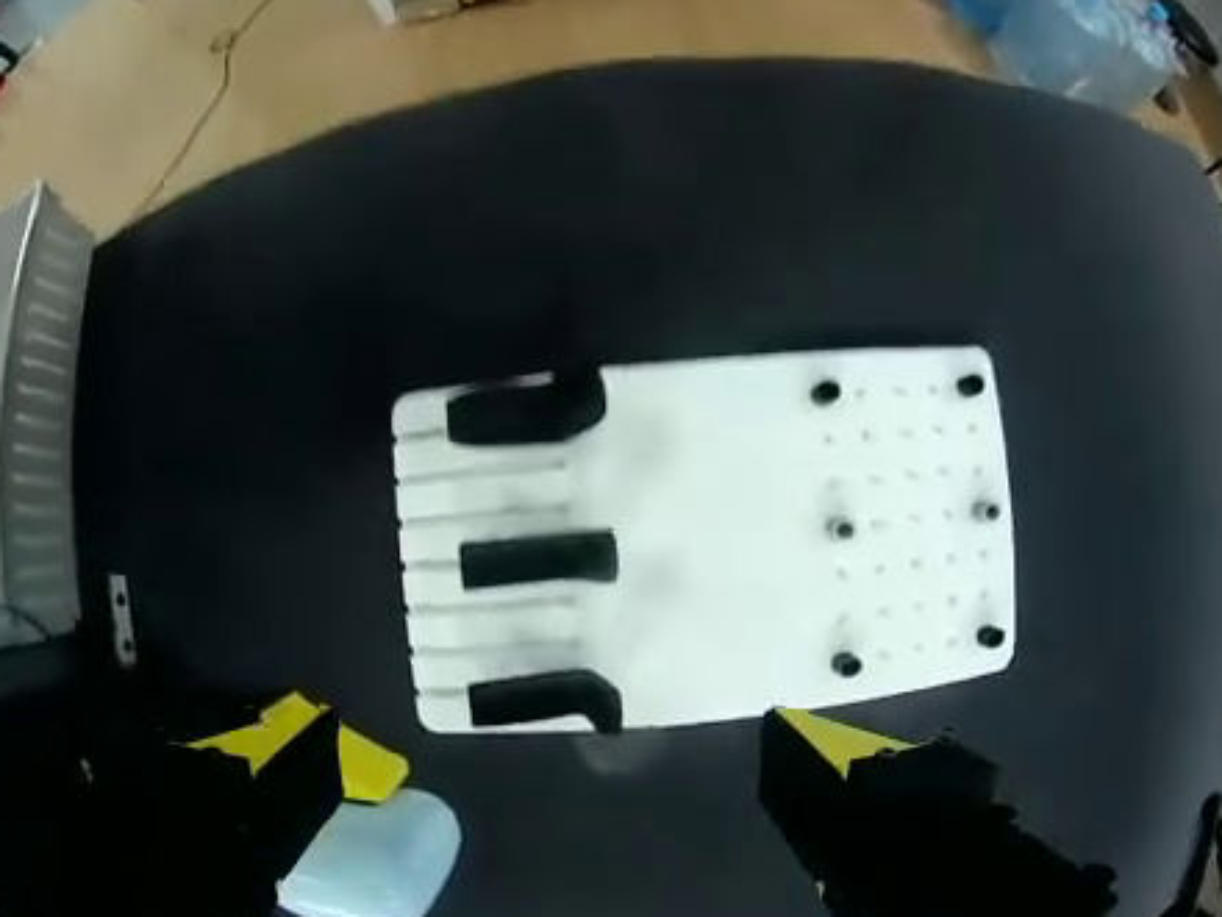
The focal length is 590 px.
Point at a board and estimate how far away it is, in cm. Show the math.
Location: (748, 518)
Endpoints: (692, 359), (719, 719)
Size in pixels = sqrt((719 - 692)^2 + (719 - 359)^2) = 361 px
True size: about 16.1 cm
Distance = focal length * true size / size in pixels = 590 * 16.1 / 361 = 26.3 cm
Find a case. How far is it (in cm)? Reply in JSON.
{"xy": [373, 860], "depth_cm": 11.2}
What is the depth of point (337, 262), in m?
0.277
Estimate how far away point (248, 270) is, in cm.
28.5
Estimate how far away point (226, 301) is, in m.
0.286
